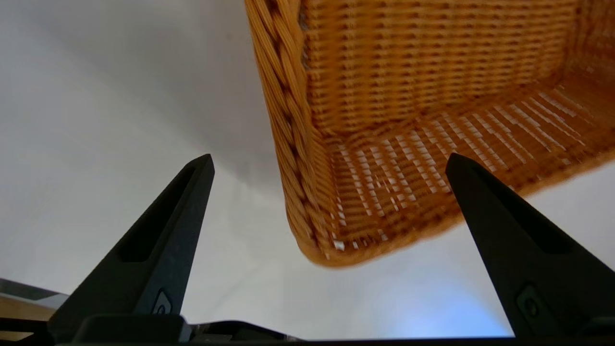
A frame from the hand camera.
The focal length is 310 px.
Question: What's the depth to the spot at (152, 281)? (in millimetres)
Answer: 70 millimetres

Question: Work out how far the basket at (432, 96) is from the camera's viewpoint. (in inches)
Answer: 9.0 inches

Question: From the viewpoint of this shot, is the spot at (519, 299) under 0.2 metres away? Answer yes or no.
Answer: yes

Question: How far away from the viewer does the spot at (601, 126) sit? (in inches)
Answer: 8.9 inches

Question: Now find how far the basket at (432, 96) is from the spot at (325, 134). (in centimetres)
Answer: 8.6 centimetres

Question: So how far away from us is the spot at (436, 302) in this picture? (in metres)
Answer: 0.446 metres

